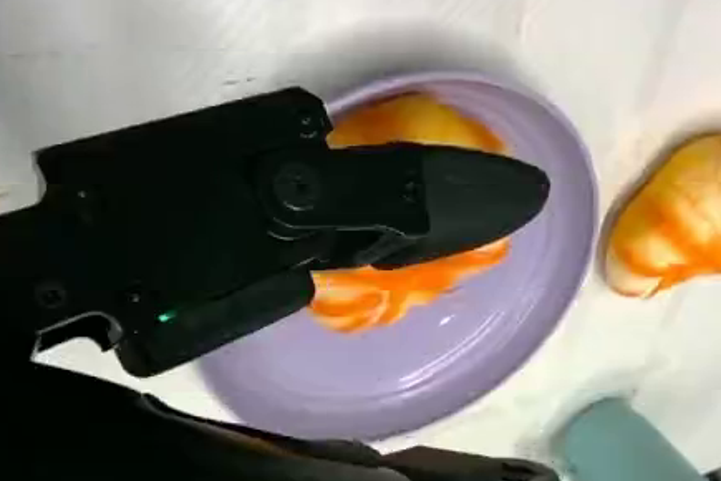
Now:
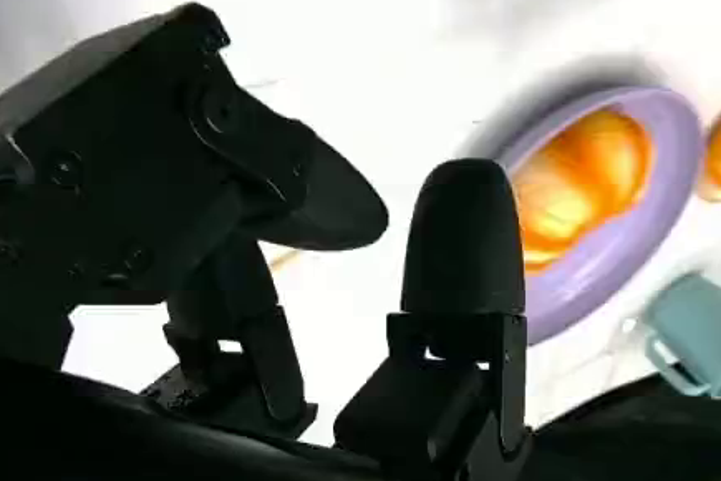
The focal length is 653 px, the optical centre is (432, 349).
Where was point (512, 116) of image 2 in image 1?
[314, 89]
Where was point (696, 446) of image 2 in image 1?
out of view
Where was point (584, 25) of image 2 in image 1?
out of view
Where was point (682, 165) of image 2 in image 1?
[576, 226]
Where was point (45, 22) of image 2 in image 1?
out of view
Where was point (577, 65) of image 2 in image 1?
[412, 39]
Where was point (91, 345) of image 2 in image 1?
out of view
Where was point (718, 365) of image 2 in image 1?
out of view
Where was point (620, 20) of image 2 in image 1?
out of view
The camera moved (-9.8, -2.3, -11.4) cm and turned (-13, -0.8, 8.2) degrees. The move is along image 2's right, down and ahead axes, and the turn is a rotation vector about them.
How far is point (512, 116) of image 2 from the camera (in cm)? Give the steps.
Match in image 1: (314, 89)
Lens distortion: small
With the camera's turn undone = (314, 89) rotated by (13, 0.8, -8.2) degrees = (257, -79)
Parallax in x = 257 - 512 = -255 px
Pixels from centre = 257 - 432 = -175 px
Depth = (focal length * move right - pixels from centre * move ahead) / parallax = (653 * (-9.8) - (-175) * (-11.4)) / (-255) = (-6399.4 - 1995) / (-255) = -8394.4 / (-255) = 32.9 cm
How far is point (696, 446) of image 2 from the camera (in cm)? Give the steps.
Match in image 1: out of view, so can't triangulate
Depth by eye: about 99.4 cm
